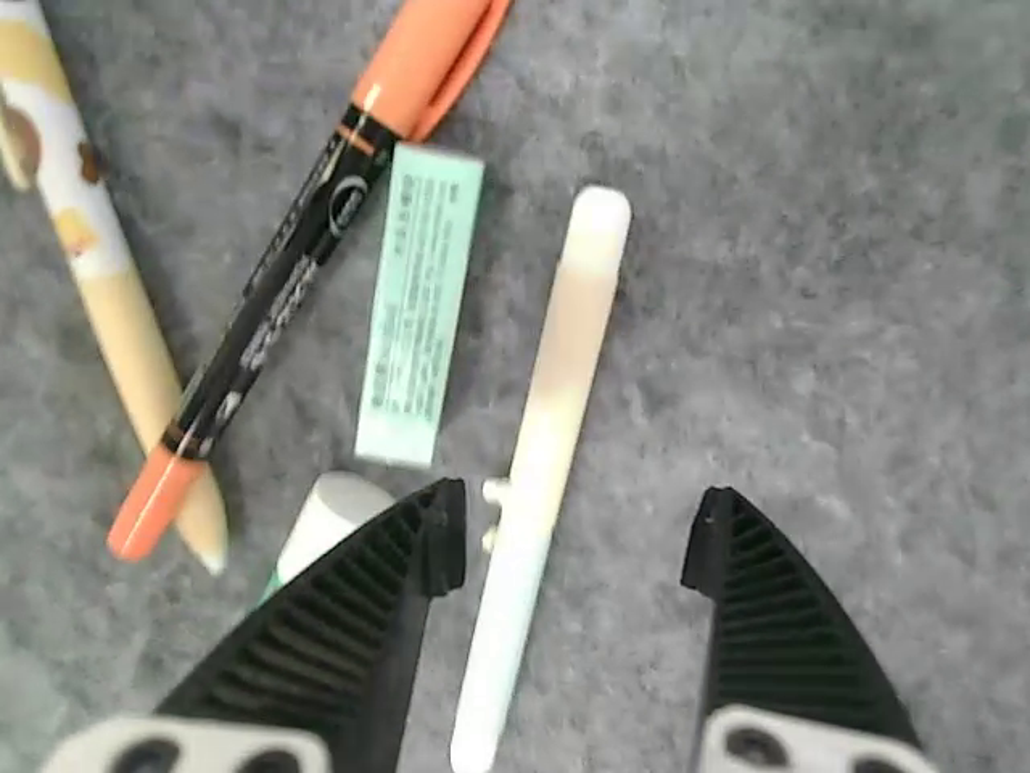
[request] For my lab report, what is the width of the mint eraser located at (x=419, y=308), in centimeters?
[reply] approximately 1.6 cm
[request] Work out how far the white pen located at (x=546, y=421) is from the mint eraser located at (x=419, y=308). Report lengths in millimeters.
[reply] approximately 34 mm
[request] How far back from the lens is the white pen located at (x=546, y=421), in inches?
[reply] approximately 5.8 in
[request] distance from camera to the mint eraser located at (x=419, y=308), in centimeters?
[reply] approximately 13.9 cm
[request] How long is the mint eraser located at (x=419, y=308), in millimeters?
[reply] approximately 61 mm
